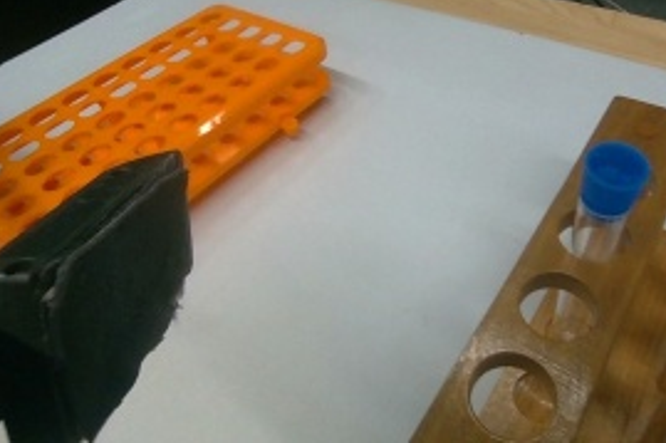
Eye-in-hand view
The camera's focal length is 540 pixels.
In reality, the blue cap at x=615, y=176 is 16 mm wide.
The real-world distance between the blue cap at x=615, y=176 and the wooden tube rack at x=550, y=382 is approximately 58 mm.
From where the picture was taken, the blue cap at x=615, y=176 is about 143 mm away.
